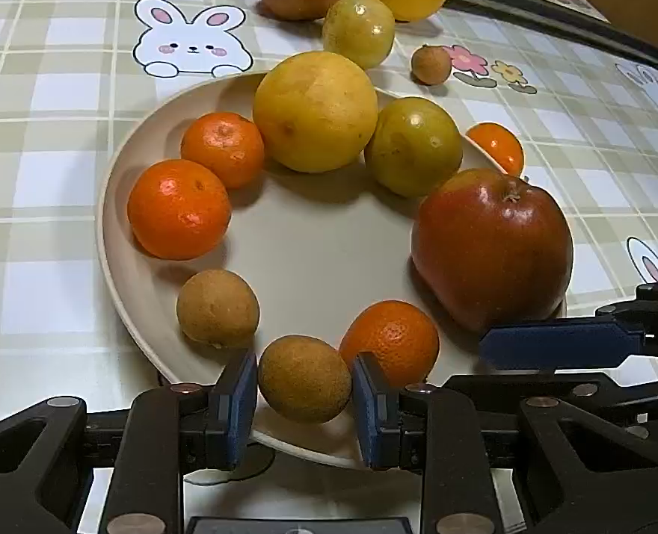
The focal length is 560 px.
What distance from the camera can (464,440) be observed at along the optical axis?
8.7 cm

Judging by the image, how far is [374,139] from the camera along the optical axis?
0.817ft

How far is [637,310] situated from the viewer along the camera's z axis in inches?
7.01

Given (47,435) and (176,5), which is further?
(176,5)

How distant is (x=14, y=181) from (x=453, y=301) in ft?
0.629

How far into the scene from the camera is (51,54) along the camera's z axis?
0.269 m

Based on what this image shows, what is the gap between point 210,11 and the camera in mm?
339

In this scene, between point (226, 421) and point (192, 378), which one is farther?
point (192, 378)

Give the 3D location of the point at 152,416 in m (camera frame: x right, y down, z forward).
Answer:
(-0.031, 0.027, 0.093)

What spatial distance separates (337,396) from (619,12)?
0.758 m

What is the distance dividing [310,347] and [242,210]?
0.101 m

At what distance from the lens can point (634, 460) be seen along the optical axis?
75 mm

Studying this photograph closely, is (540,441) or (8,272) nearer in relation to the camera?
(540,441)

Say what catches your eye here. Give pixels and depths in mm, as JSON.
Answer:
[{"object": "small brown fruit", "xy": [304, 378], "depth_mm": 146}, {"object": "orange mandarin", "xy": [496, 146], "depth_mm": 285}, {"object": "plate", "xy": [132, 279], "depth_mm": 188}]

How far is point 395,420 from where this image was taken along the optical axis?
4.34 inches

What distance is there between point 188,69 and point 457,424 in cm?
26.3

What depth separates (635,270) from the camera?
11.99 inches

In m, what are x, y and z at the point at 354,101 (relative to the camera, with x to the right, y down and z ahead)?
(0.011, -0.070, 0.232)
